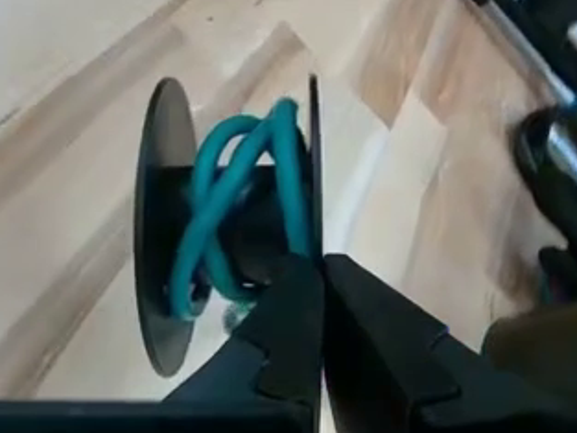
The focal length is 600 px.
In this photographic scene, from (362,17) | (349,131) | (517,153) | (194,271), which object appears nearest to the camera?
(194,271)

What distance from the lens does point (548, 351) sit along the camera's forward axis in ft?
0.96

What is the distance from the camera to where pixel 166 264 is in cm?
13.0

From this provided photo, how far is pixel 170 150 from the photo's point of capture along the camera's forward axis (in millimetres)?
135

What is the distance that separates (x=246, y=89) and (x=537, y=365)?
0.618ft

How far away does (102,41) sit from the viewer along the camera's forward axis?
225mm

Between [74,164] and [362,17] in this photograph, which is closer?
[74,164]

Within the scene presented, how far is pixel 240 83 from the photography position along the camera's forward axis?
10.68 inches

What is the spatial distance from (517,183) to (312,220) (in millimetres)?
351

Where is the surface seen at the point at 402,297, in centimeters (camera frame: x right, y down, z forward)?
(1.6, 1.1, 8.5)

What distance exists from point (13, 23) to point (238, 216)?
132mm

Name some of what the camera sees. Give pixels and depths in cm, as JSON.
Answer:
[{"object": "black spool", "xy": [161, 227], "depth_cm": 12.8}]

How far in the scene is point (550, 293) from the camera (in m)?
0.37

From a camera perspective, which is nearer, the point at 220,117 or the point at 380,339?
the point at 380,339

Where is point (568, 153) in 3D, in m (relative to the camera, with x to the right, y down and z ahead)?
(0.220, -0.050, 0.482)

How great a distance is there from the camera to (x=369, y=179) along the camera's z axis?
31.0 centimetres

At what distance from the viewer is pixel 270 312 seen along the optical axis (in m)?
0.08

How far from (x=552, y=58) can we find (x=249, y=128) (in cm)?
49.9
